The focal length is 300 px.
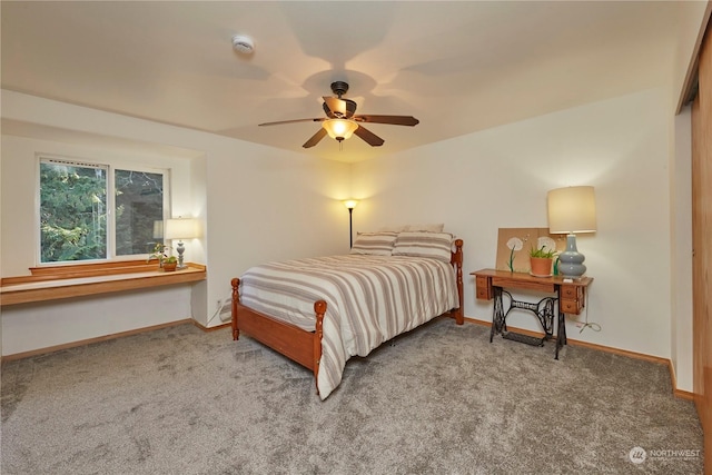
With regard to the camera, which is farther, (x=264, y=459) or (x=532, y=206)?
(x=532, y=206)

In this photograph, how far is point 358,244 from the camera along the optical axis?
421 centimetres

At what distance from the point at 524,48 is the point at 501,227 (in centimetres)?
193

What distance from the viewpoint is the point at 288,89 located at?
8.05 ft

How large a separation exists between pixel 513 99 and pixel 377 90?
126 centimetres

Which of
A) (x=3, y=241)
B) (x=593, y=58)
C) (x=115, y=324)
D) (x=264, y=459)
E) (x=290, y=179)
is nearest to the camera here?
(x=264, y=459)

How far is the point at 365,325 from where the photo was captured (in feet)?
7.68

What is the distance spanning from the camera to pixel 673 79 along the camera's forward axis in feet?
6.98

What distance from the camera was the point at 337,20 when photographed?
5.50ft

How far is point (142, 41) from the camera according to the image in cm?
186

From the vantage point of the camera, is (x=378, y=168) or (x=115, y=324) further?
(x=378, y=168)

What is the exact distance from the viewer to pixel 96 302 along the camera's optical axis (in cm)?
318

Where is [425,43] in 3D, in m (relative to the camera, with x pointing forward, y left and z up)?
(1.89, -0.44, 1.21)

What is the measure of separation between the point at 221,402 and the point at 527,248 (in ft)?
10.2

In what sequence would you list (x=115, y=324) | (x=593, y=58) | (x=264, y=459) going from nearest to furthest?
(x=264, y=459)
(x=593, y=58)
(x=115, y=324)

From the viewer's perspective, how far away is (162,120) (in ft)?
10.3

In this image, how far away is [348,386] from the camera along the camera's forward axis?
221cm

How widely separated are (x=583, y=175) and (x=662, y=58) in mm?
1024

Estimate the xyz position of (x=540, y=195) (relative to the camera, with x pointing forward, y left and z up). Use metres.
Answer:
(3.13, -1.91, 0.44)

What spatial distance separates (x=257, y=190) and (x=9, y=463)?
3039 millimetres

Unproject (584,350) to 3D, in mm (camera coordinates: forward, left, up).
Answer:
(2762, -2095, -1040)

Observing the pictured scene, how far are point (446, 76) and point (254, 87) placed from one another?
1.51 m

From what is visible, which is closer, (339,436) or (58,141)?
(339,436)
